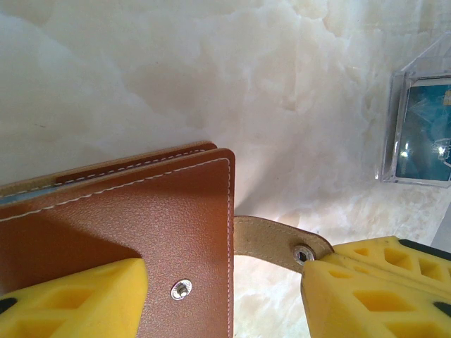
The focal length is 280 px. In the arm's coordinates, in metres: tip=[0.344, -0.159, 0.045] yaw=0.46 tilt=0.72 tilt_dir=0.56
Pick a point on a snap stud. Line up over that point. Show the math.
Snap stud: at (182, 287)
Going straight down, the gripper lands at: (196, 250)
Gap right in the image ~ -0.008 m
Gap up in the image ~ -0.015 m
Image right, in the arm's axes = (cos(yaw), sin(yaw)) = (cos(0.46), sin(0.46)) = (0.896, 0.444)
Image up, in the arm's axes = (-sin(yaw), cos(yaw)) = (-0.444, 0.896)
Move = gap right * image right + gap up * image up = -0.008 * (0.896, 0.444) + (-0.015) * (-0.444, 0.896) = (-0.001, -0.017) m
Goal = tip + move = (0.344, -0.159) + (-0.001, -0.017) = (0.343, -0.176) m
Distance to move = sqrt((-0.001)**2 + (-0.017)**2) = 0.017 m
Lined up before moving (within 0.02 m)? 0.017 < 0.02, so yes
